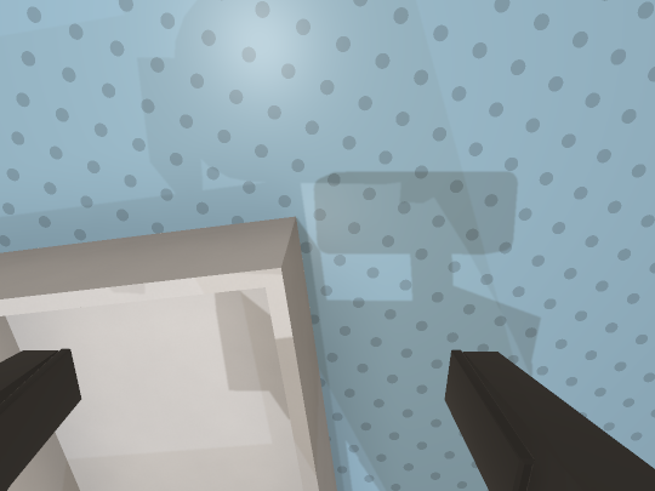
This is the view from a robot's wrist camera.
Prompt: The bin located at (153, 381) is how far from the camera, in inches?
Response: Maybe 7.5 inches.

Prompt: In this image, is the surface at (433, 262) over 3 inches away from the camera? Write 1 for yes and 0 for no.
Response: 1

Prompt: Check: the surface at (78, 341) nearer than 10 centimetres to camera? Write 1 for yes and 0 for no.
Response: 0

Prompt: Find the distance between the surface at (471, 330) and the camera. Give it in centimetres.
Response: Roughly 18.5 centimetres.

